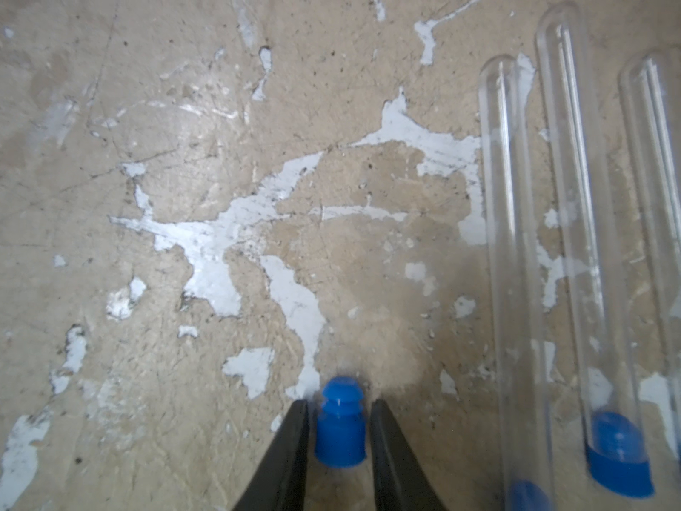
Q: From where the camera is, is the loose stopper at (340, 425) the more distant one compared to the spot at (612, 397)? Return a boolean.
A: false
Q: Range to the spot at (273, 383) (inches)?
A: ~3.8 inches
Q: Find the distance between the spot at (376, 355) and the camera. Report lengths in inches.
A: ~4.0 inches
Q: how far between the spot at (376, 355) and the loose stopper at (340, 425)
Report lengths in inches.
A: ~0.9 inches
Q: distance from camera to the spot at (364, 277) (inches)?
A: ~4.0 inches
